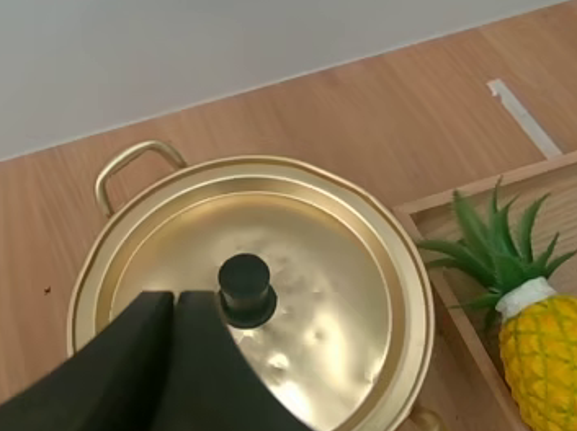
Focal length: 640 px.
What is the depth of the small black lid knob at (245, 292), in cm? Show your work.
Physical size ≈ 3.5 cm
Edges: (235, 255), (256, 327)
Size in pixels = √((256 − 235)² + (327 − 255)²) = 75 px
Distance = focal length × physical size ÷ size in pixels = 640 × 3.5 ÷ 75 = 29.9 cm
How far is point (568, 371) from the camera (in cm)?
27.9
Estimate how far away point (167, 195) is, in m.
0.341
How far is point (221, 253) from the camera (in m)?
0.318
